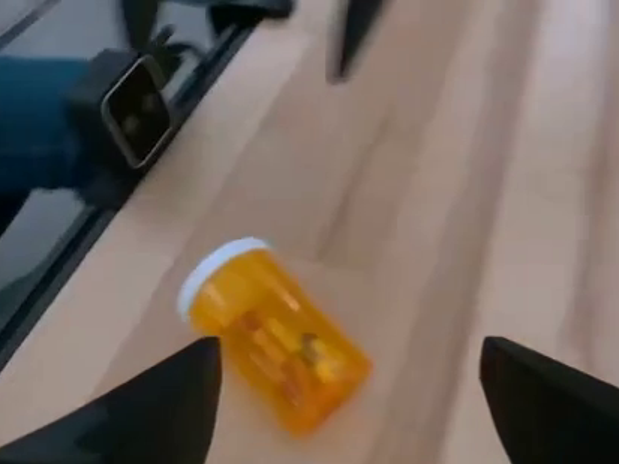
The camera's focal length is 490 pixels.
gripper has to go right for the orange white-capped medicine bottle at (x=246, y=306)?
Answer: No.
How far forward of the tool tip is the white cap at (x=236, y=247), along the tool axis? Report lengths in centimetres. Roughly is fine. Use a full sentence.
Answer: In the pointing direction, the distance still to close between the jaws and the white cap at (x=236, y=247) is 8 cm.
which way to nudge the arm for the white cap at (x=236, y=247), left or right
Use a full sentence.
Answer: To grasp the white cap at (x=236, y=247), the jaws have to slide left.
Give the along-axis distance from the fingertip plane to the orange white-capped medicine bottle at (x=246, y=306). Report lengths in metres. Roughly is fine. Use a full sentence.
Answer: The forward offset of the orange white-capped medicine bottle at (x=246, y=306) from the gripper's fingertips along the gripper's pointing direction is 0.07 m.
